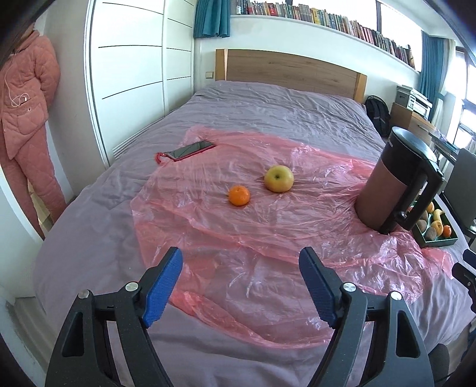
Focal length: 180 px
An arrow in the image starts at the phone located at (190, 150) and ends at the yellow-green apple located at (279, 179). Ignoring vertical movement, which way does it point, left or right?
Right.
In standard pixel coordinates, does the yellow-green apple located at (279, 179) have a smaller x-coordinate than the phone located at (190, 150)?
No.
